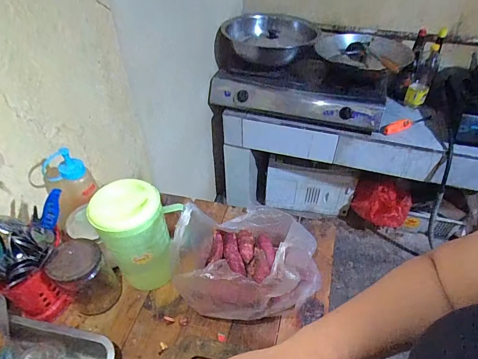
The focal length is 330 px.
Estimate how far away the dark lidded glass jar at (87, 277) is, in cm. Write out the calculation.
Edges: (59, 245), (114, 305)
Actual size ≈ 14.2 cm
Size in pixels = √((114 - 59)² + (305 - 245)²) = 81 px
Depth = focal length × actual size / size in pixels = 330 × 14.2 / 81 = 57.9 cm
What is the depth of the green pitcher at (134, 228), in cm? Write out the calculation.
Edges: (134, 178), (134, 288)
Actual size ≈ 19.2 cm
Size in pixels = 288 - 178 = 110 px
Depth = focal length × actual size / size in pixels = 330 × 19.2 / 110 = 57.6 cm
